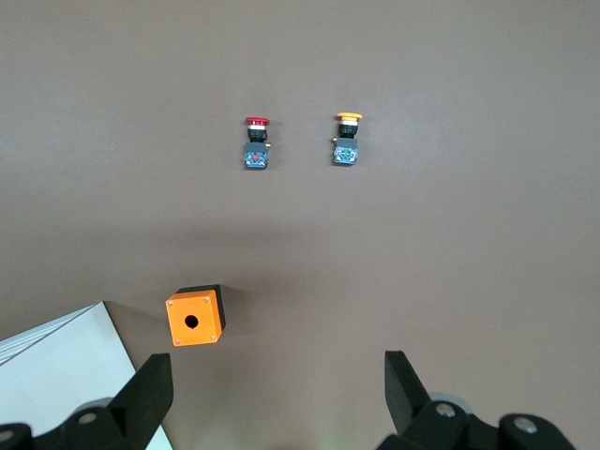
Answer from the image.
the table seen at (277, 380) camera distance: 0.649 meters
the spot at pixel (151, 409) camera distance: 0.130 meters
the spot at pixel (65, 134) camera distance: 0.588 meters
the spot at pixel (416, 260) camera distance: 0.608 meters
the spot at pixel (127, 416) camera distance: 0.114 meters
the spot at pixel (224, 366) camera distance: 0.647 meters
